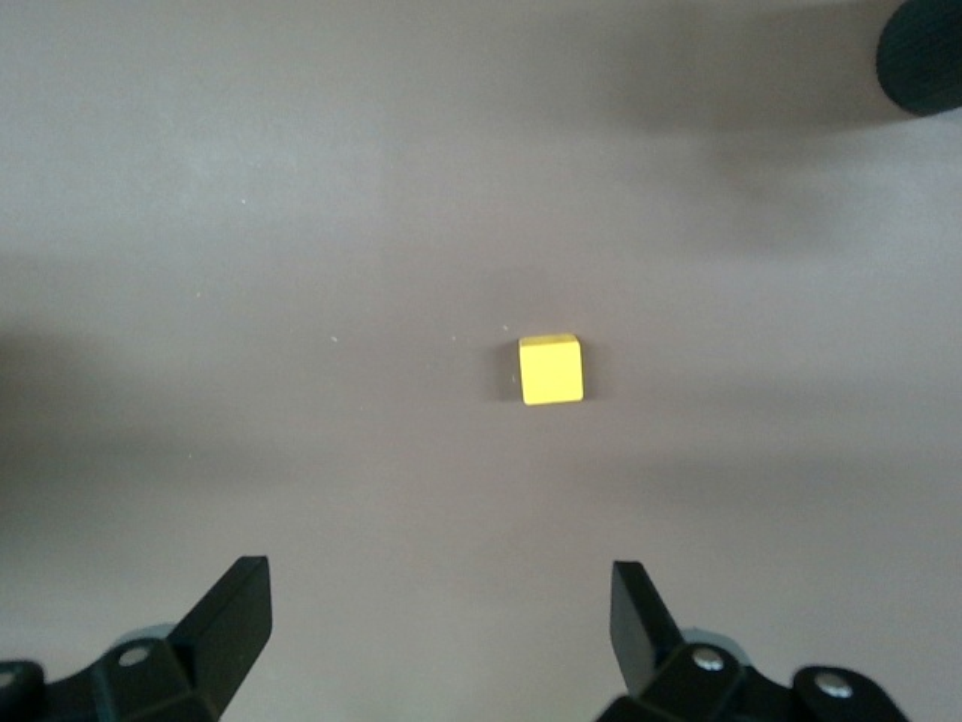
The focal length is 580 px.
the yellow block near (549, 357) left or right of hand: Right.
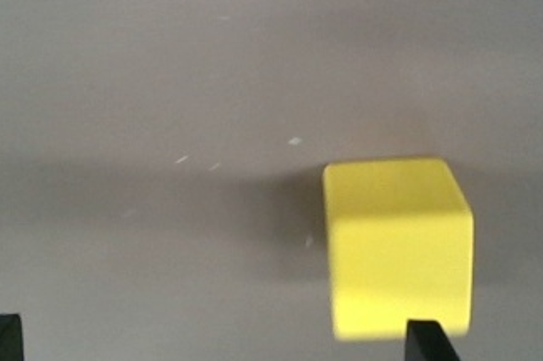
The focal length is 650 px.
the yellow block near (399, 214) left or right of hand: Right.
